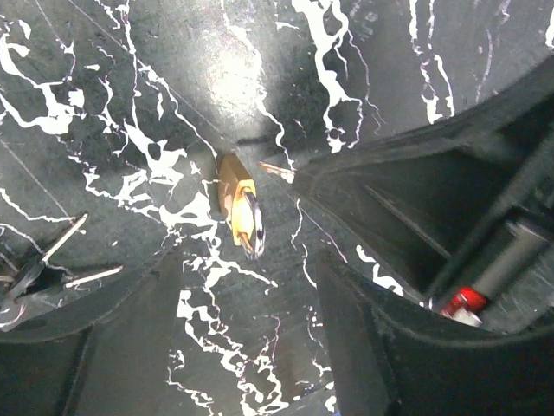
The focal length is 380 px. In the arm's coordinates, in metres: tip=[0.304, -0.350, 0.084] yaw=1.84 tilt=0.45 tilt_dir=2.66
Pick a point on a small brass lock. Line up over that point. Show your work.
Small brass lock: pixel (237, 191)
Spot straight below the gripper: (209, 181)
Gap right in the image ≈ 0.007 m
Gap up in the image ≈ 0.008 m, ignoring height (the point only appears below the landing spot because of the viewpoint)
Image right, in the arm's axes = (cos(yaw), sin(yaw)) = (cos(1.84), sin(1.84)) = (-0.266, 0.964)
Image up, in the arm's axes = (-sin(yaw), cos(yaw)) = (-0.964, -0.266)
Move = gap right * image right + gap up * image up = 0.007 * (-0.266, 0.964) + 0.008 * (-0.964, -0.266) = (-0.010, 0.005) m
Target = tip + move = (0.304, -0.350) + (-0.010, 0.005) = (0.294, -0.345) m
Length of the move = sqrt((-0.010)^2 + 0.005^2) = 0.011 m
Lined up before the move (within 0.02 m)? 0.011 < 0.02, so yes
